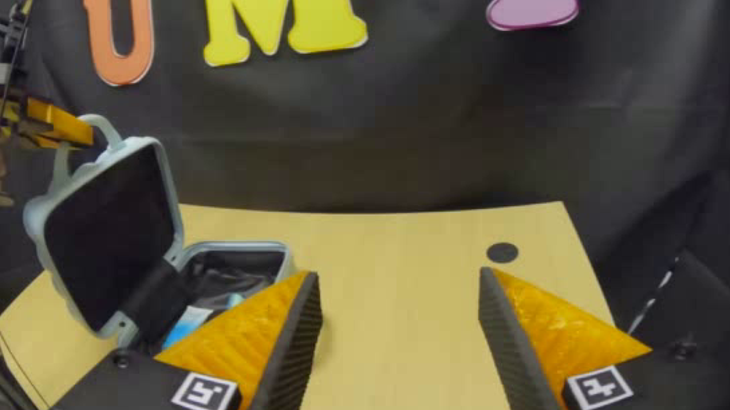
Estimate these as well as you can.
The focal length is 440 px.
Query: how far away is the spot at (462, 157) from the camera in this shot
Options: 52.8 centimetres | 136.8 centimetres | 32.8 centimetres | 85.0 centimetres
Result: 85.0 centimetres
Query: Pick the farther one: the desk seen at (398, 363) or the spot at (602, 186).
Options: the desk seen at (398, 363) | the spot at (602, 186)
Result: the spot at (602, 186)
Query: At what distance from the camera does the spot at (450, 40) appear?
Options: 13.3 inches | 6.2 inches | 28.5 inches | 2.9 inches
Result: 28.5 inches
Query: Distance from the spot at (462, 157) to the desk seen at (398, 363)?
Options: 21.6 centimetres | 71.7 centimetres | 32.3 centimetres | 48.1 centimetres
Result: 48.1 centimetres
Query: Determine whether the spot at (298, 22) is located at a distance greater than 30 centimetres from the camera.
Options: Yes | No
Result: Yes
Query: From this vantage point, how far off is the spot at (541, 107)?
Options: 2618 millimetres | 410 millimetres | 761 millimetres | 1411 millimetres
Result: 761 millimetres
